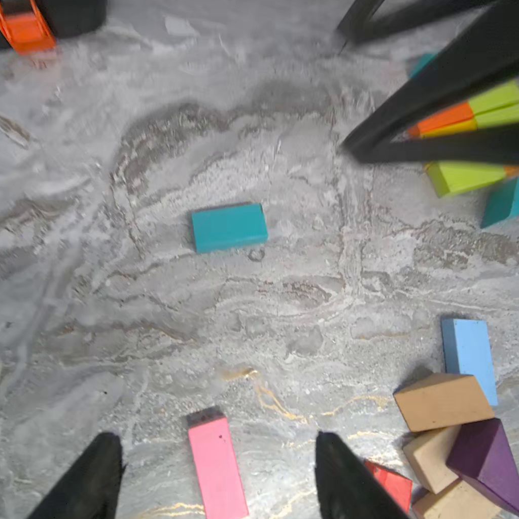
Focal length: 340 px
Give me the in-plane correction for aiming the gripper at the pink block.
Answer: 2 millimeters left and 145 millimeters down in the end effector's frame.
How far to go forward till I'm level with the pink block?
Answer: 84 millimeters forward.
